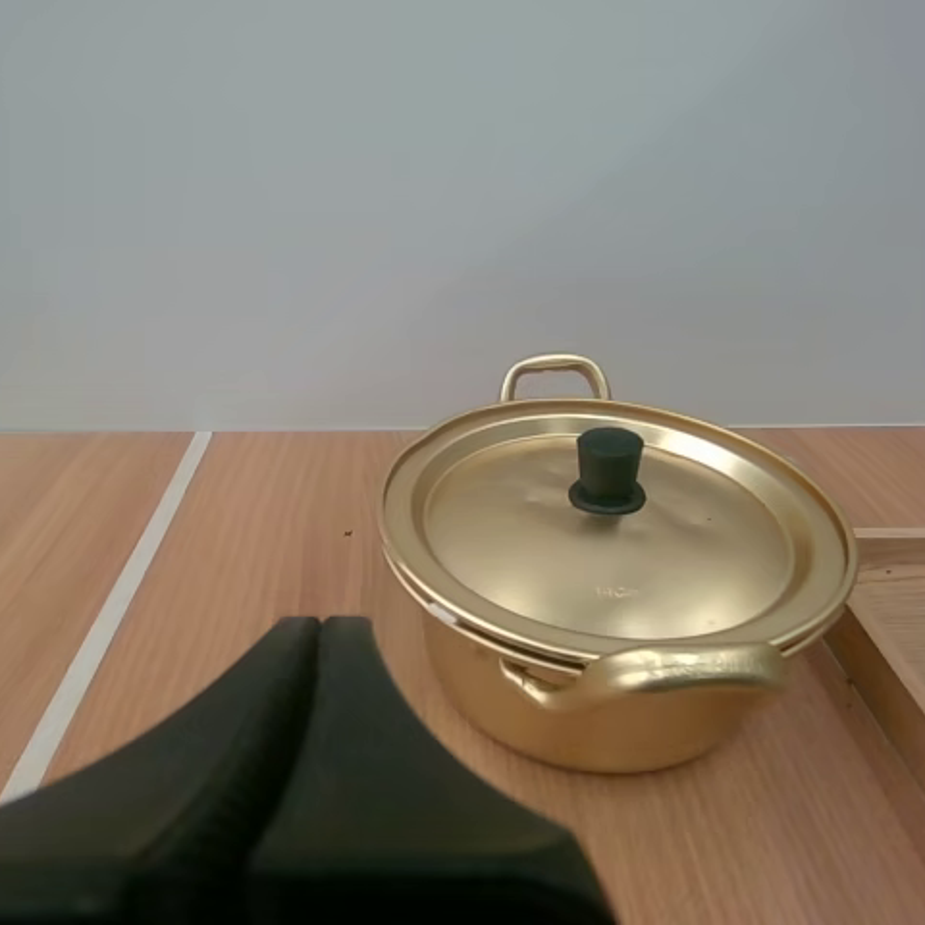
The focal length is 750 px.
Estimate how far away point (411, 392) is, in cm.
48.2
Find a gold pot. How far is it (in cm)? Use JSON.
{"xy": [623, 704], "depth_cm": 22.4}
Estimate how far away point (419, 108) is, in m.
0.39
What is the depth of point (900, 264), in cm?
42.7
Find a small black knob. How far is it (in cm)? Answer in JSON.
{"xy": [607, 469], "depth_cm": 26.4}
